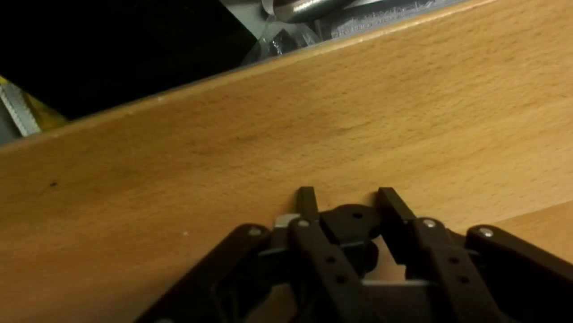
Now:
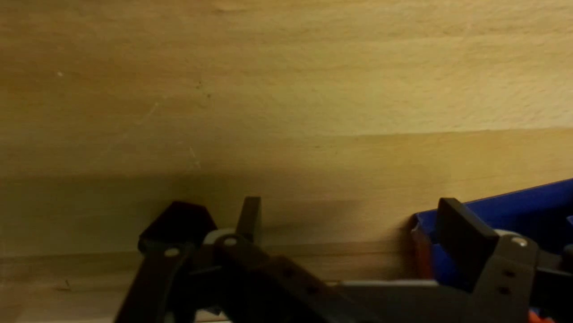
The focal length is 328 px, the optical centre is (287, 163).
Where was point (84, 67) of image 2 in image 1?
[210, 220]
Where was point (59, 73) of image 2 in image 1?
[185, 232]
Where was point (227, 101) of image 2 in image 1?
hidden
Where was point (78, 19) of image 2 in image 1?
[204, 175]
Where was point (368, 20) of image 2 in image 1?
[499, 97]
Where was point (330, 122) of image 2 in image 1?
[475, 210]
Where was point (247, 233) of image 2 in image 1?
on the gripper
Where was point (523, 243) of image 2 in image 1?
on the gripper
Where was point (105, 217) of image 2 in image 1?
out of view
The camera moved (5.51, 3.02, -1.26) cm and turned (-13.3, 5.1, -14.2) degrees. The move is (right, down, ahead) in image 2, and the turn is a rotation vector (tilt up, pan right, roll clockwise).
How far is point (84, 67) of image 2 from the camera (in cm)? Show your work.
In image 1: (210, 220)
Lens distortion: small
Without the rotation = (210, 220) rotated by (13.3, -5.1, 14.2) degrees = (177, 120)
Shift in x = 177 - 84 = 93 px
Pixels from centre = 177 - 287 = -110 px
Depth = (focal length * move right - pixels from centre * move ahead) / shift = (328 * 5.51 - (-110) * (-1.26)) / 93 = (1807.28 - 138.6) / 93 = 1668.68 / 93 = 17.9 cm
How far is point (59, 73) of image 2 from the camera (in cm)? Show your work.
In image 1: (185, 232)
Lens distortion: small
Without the rotation = (185, 232) rotated by (13.3, -5.1, 14.2) degrees = (149, 125)
Shift in x = 149 - 59 = 90 px
Pixels from centre = 149 - 287 = -138 px
Depth = (focal length * move right - pixels from centre * move ahead) / shift = (328 * 5.51 - (-138) * (-1.26)) / 90 = (1807.28 - 173.88) / 90 = 1633.4 / 90 = 18.1 cm
